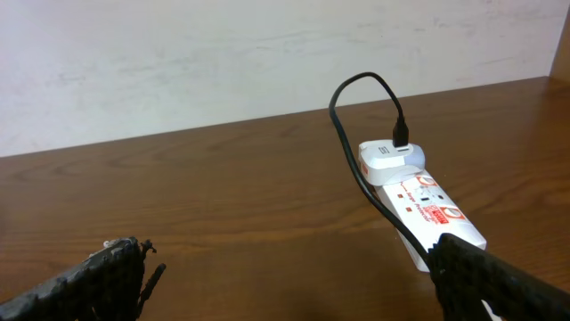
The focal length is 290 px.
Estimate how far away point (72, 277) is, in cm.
7.0
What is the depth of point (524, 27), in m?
0.541
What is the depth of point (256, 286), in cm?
27.1
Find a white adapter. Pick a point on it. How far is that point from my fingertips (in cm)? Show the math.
Where the fingertips would meet: at (281, 265), depth ≈ 9.5 cm
White adapter: at (390, 164), depth ≈ 32.5 cm
Forward = object depth − fingertip depth = 32.5 − 9.5 = 23.0 cm
Right of the fingertips ≈ 12.2 cm
Down from the fingertips ≈ -2.9 cm
Distance = √(forward² + right² + down²) = √(23.0² + 12.2² + (-2.9)²) = 26.2 cm
